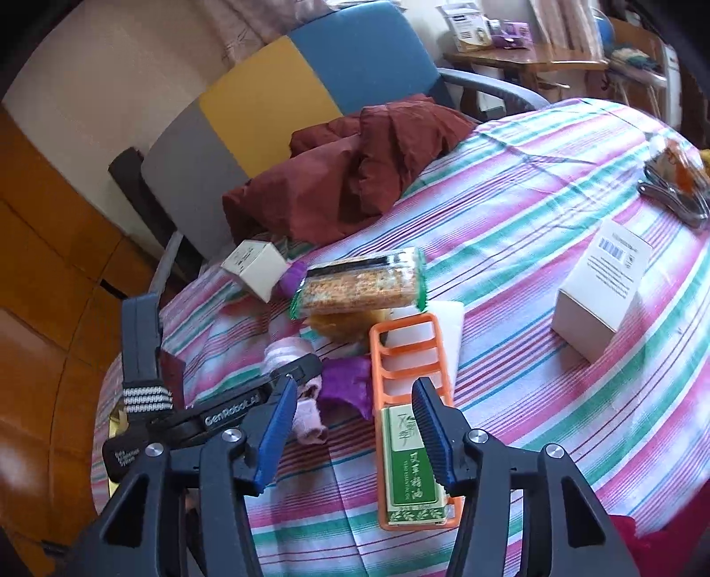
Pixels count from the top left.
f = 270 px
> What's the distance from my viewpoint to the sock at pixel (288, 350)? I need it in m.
0.218
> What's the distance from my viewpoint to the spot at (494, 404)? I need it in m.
0.169
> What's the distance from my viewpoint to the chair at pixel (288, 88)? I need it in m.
0.626
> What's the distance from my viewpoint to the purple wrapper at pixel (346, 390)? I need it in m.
0.194
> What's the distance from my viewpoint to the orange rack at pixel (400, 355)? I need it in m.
0.200
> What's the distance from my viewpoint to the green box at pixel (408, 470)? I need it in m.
0.125
